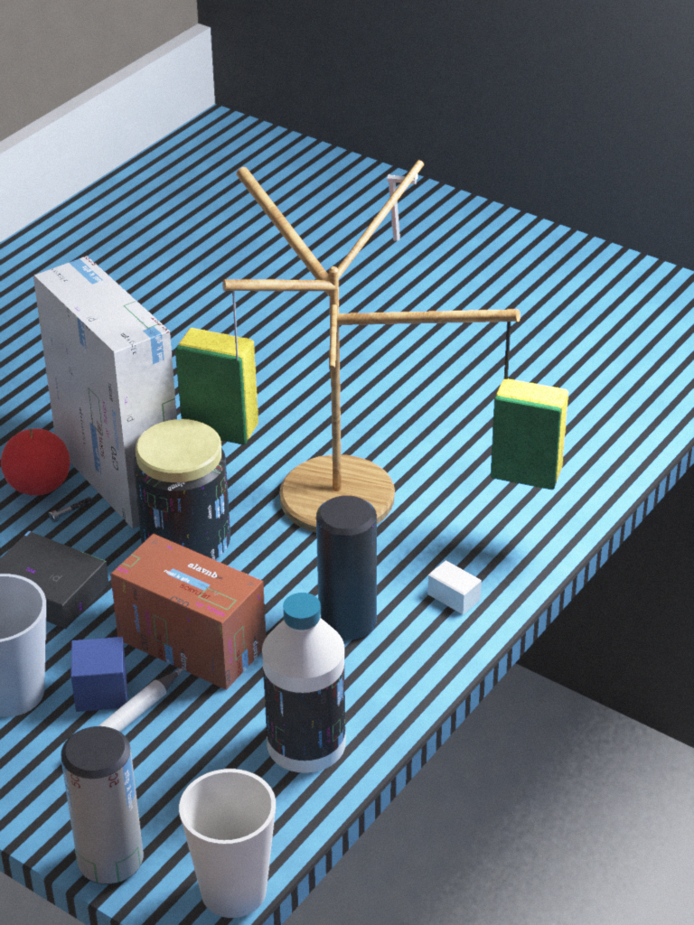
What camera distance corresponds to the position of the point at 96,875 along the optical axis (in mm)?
1504

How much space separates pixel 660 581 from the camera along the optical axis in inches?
97.91

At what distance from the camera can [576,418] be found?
1975 mm

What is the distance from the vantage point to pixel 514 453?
1728 mm

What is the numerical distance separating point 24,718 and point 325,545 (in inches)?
11.89

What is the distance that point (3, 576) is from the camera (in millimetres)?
1644

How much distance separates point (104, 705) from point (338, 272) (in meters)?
0.437

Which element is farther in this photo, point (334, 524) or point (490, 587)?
point (490, 587)

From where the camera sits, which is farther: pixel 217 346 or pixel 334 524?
pixel 217 346

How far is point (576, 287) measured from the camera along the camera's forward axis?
7.095 ft

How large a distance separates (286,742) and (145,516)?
0.970 feet

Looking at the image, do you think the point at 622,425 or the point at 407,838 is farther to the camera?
the point at 407,838

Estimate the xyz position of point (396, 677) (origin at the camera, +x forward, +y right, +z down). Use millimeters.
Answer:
(1688, 44, 191)

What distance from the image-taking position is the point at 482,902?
242.2 cm

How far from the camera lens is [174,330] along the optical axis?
210.5 centimetres

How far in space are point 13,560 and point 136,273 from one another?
1.744ft

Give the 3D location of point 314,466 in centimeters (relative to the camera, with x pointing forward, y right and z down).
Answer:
(189.6, -3.3, 0.4)
